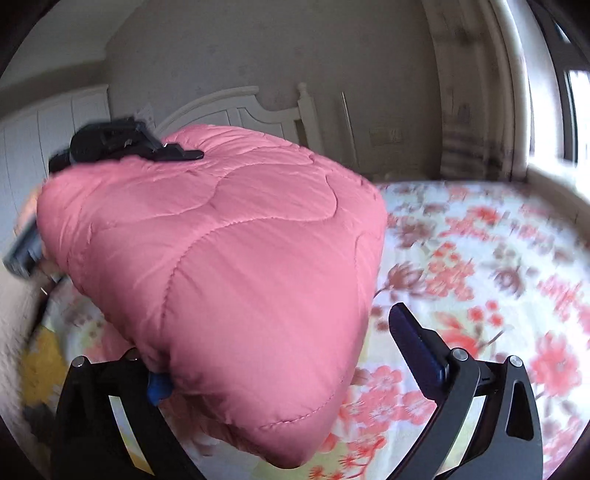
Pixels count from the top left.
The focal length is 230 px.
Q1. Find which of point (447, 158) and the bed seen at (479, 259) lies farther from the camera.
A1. point (447, 158)

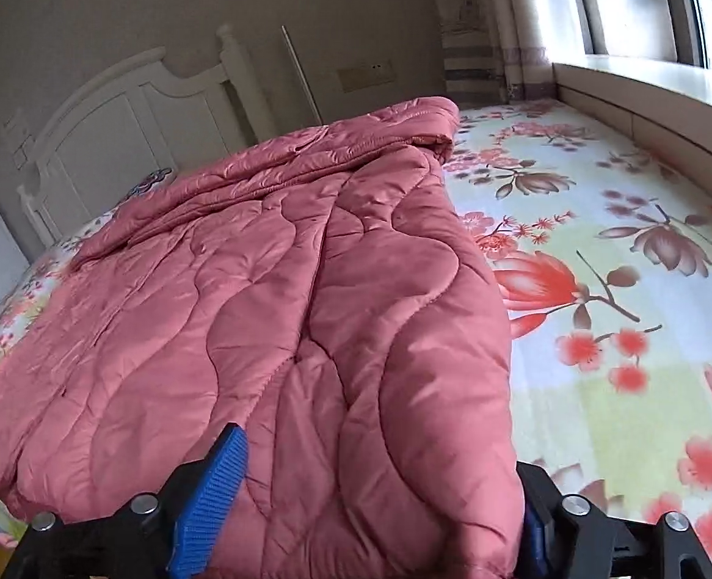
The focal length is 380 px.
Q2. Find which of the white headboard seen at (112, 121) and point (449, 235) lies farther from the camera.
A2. the white headboard seen at (112, 121)

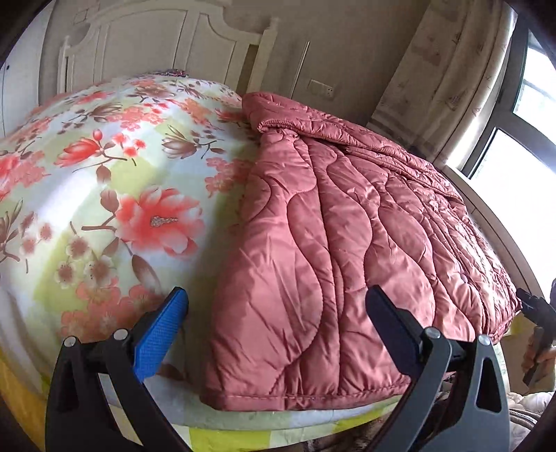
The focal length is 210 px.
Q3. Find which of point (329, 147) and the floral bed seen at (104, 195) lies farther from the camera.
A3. point (329, 147)

